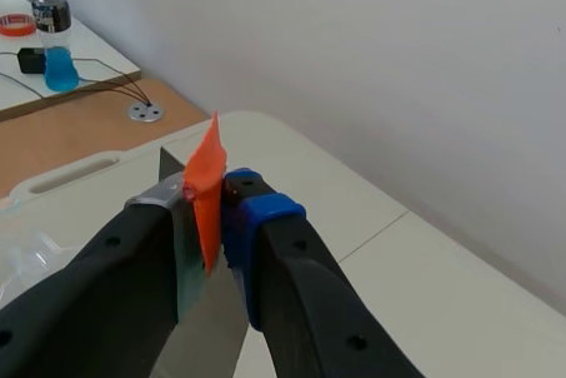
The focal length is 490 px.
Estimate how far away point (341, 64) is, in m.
0.741
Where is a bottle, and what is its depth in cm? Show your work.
Position in the image: (51, 9)
Endpoints: (41, 37), (71, 32)
Size in pixels = sqrt((71 - 41)**2 + (37 - 32)**2) = 30 px
Real size ~ 5.8 cm
Distance from the camera = focal length * real size / size in pixels = 490 * 5.8 / 30 = 94.7 cm
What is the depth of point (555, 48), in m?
0.519
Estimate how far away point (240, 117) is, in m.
0.669
